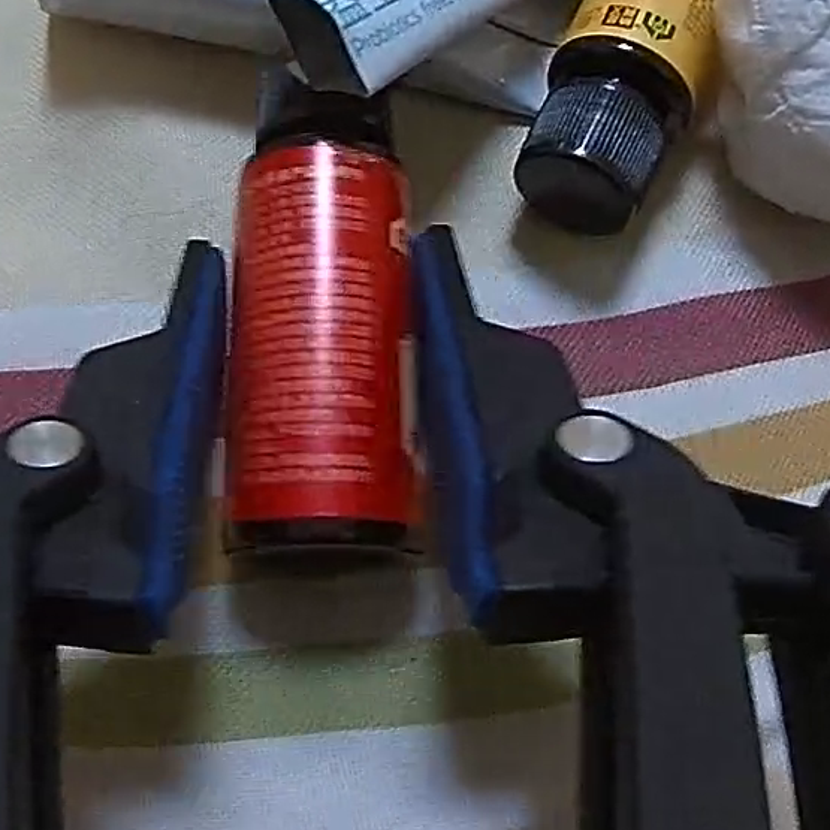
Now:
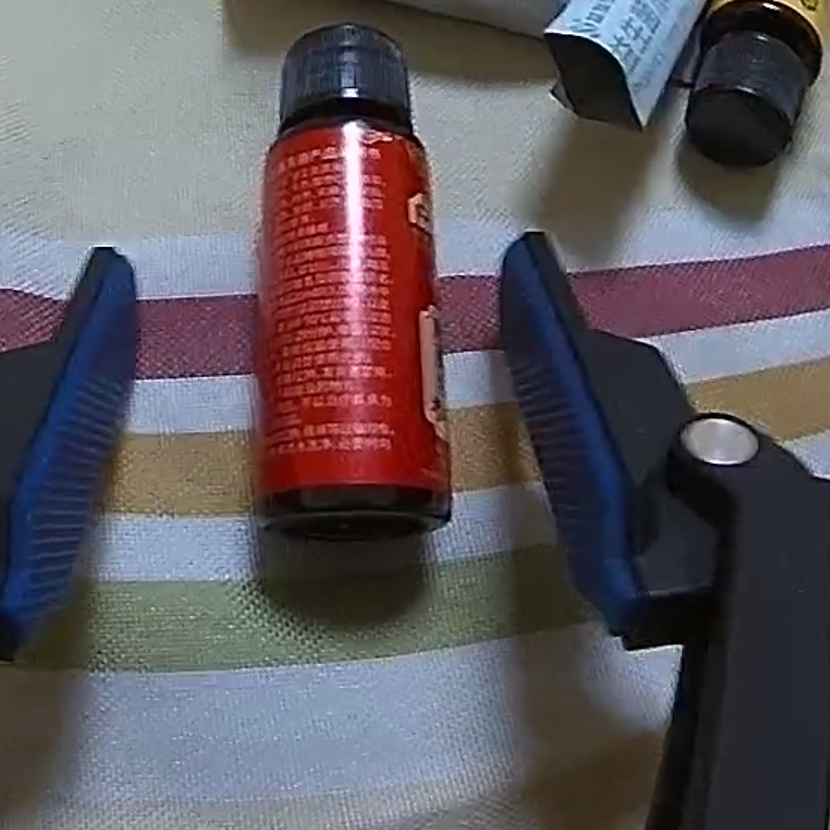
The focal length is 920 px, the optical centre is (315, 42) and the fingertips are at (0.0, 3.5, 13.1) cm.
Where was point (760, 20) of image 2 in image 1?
[608, 61]
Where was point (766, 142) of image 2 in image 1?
[617, 210]
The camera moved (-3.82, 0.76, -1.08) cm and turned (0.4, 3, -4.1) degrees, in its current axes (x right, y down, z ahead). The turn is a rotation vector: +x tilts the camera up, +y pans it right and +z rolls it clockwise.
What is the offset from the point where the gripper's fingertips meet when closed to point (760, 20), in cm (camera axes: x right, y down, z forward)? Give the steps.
In image 1: (608, 61)
Lens distortion: too large to triangulate
Depth: about 14.3 cm
Right of the camera: about 7.5 cm
Down from the camera: about -0.4 cm
Offset = (right, down, depth) - fingertips = (7.5, -0.4, 14.3) - (0.0, 3.5, 13.1) = (7.5, -3.9, 1.2) cm
If I closed now, would that point be between the fingertips? no
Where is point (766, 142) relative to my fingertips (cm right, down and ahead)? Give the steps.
In image 1: (617, 210)
Lens distortion: too large to triangulate
Depth: about 13.7 cm
Right of the camera: about 7.4 cm
Down from the camera: about 1.6 cm
Offset = (right, down, depth) - fingertips = (7.4, 1.6, 13.7) - (0.0, 3.5, 13.1) = (7.4, -1.9, 0.6) cm
If I closed now, would that point be between the fingertips? no
